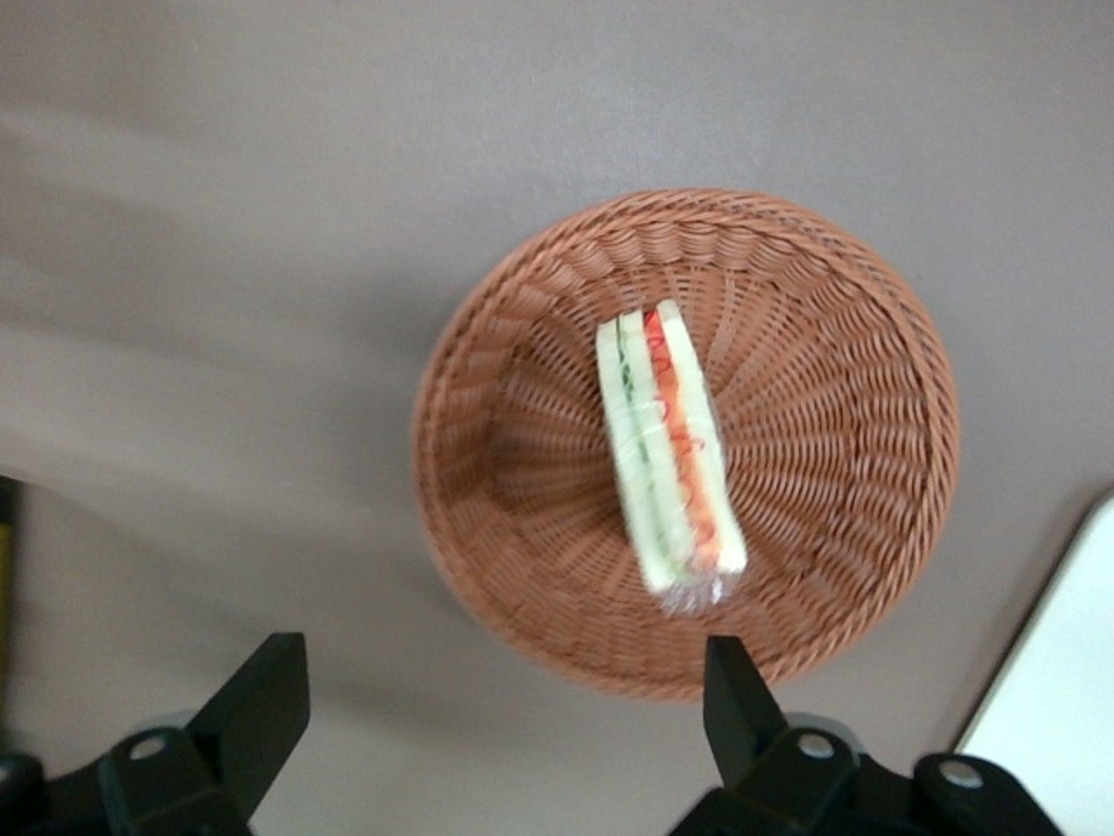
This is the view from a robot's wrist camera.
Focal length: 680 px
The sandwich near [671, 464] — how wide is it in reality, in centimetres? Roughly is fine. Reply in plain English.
About 5cm.

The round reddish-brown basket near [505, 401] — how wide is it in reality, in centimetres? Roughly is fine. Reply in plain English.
About 29cm.

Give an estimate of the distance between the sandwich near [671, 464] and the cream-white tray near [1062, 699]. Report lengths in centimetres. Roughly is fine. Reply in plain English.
Straight line: 36cm.

